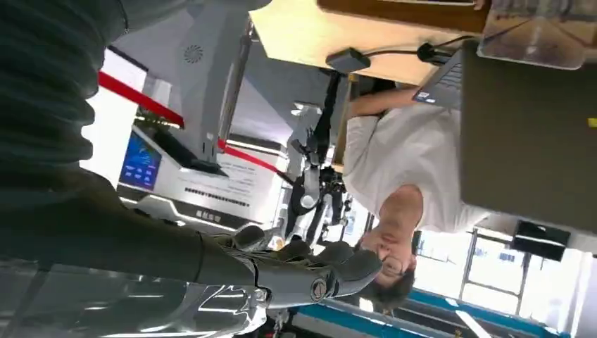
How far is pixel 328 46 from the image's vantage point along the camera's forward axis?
1.775ft

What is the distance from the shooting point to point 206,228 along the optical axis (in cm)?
793.9
